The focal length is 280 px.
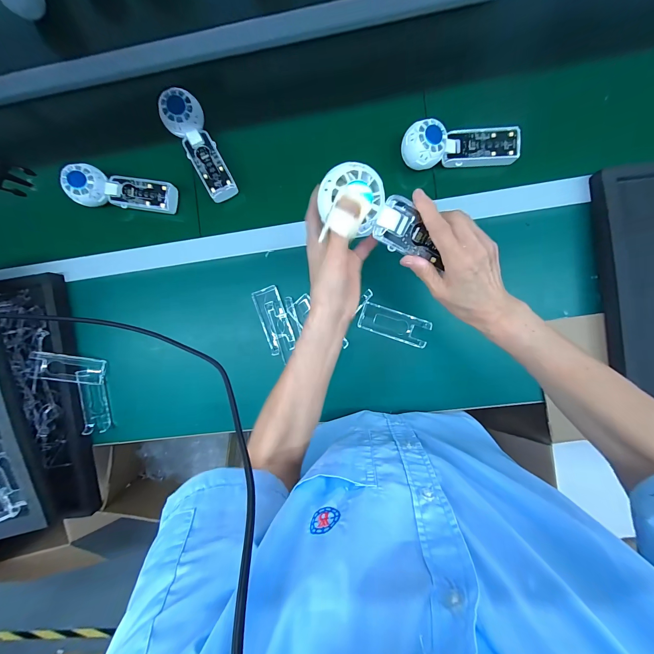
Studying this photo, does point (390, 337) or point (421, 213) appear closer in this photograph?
point (421, 213)

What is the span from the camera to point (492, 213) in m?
0.54

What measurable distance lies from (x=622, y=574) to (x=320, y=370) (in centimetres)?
23.5

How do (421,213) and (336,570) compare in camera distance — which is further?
(421,213)

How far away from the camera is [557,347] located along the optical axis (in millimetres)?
264

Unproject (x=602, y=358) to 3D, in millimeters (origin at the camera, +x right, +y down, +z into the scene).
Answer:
(420, 48, 425)

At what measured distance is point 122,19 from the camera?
54.8cm

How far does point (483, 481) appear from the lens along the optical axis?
0.24 meters

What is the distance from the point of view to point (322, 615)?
5.75 inches

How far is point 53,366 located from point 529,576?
2.188ft

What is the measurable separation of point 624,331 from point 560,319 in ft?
0.23

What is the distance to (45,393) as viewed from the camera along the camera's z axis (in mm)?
491

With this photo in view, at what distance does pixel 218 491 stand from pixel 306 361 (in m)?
0.14

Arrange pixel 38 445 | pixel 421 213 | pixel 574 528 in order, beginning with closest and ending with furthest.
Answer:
pixel 574 528 < pixel 421 213 < pixel 38 445

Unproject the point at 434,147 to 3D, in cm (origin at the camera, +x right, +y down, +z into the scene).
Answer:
(15.4, -25.8, 40.1)

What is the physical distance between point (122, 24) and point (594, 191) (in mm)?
913

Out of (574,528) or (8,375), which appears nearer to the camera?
(574,528)

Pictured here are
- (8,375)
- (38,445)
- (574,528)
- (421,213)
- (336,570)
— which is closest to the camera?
(336,570)

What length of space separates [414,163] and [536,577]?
47.0 centimetres

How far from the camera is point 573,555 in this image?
0.547 feet

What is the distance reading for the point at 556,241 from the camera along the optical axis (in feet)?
1.47

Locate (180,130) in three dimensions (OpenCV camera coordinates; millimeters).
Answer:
(-233, -312, 443)

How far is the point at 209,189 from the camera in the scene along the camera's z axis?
0.45 meters
